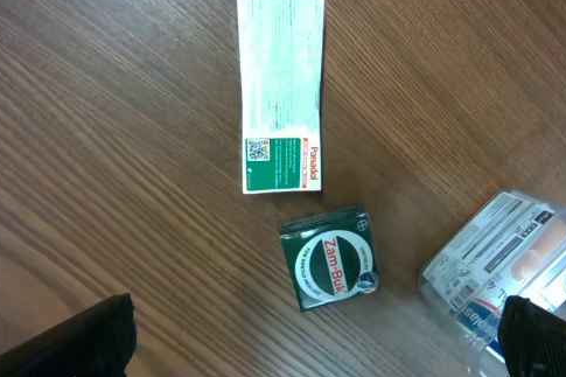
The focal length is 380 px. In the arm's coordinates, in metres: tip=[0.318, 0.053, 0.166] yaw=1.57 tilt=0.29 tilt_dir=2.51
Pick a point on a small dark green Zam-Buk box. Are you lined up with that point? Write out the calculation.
Small dark green Zam-Buk box: at (327, 243)
Where the gripper would land: (278, 180)
Gap right in the picture ~ 0.032 m
Gap up in the picture ~ -0.045 m
Picture right, in the arm's axes = (cos(yaw), sin(yaw)) = (cos(1.57), sin(1.57)) = (0.001, 1.000)
Picture up, in the arm's axes = (-sin(yaw), cos(yaw)) = (-1.000, 0.001)
Move = gap right * picture right + gap up * picture up = 0.032 * (0.001, 1.000) + (-0.045) * (-1.000, 0.001) = (0.045, 0.032) m
Goal = tip + move = (0.318, 0.053) + (0.045, 0.032) = (0.363, 0.085) m
Distance to move = sqrt(0.045**2 + 0.032**2) = 0.055 m
Lined up (within 0.02 m)? 0.055 >= 0.02, so no
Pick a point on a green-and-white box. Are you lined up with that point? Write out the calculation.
Green-and-white box: at (280, 16)
Where the gripper would land: (278, 180)
Gap right in the picture ~ 0.002 m
Gap up in the picture ~ 0.098 m
Picture right, in the arm's axes = (cos(yaw), sin(yaw)) = (cos(1.57), sin(1.57)) = (0.001, 1.000)
Picture up, in the arm's axes = (-sin(yaw), cos(yaw)) = (-1.000, 0.001)
Move = gap right * picture right + gap up * picture up = 0.002 * (0.001, 1.000) + 0.098 * (-1.000, 0.001) = (-0.098, 0.002) m
Goal = tip + move = (0.318, 0.053) + (-0.098, 0.002) = (0.220, 0.055) m
Distance to move = sqrt((-0.098)**2 + 0.002**2) = 0.098 m
Lined up (within 0.02 m)? 0.098 >= 0.02, so no
